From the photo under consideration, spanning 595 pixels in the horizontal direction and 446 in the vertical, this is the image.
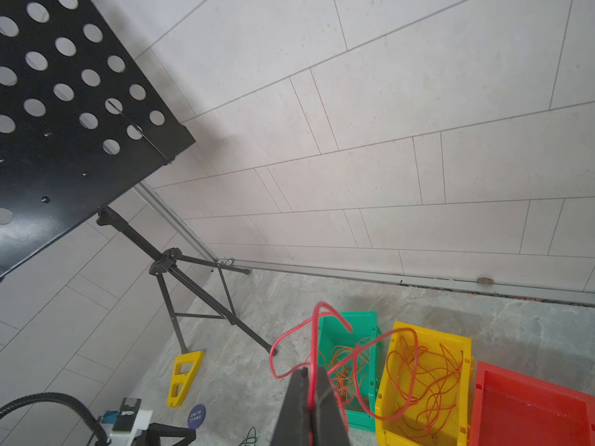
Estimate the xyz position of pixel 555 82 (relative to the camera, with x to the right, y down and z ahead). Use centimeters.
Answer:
(28.6, -14.4, 27.3)

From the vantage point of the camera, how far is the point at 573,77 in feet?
0.87

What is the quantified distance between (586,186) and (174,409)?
0.92 metres

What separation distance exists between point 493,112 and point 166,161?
0.50 metres

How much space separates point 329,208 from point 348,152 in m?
0.15

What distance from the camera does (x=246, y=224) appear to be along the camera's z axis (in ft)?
2.55

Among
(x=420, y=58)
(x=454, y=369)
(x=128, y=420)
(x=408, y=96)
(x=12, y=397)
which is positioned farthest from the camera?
(x=12, y=397)

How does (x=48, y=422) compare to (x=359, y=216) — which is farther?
(x=48, y=422)

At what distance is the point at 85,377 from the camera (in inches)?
28.40

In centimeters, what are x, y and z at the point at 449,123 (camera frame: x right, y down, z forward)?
(21.2, -12.7, 34.5)

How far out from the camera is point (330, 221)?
597 millimetres

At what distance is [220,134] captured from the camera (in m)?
0.55

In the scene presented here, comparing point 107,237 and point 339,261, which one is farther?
point 107,237

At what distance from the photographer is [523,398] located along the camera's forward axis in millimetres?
352

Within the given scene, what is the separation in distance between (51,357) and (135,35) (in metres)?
0.77

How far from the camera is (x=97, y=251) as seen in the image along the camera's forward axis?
760mm

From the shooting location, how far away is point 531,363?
0.38 metres

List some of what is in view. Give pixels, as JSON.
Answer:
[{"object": "red cable", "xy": [314, 340]}]
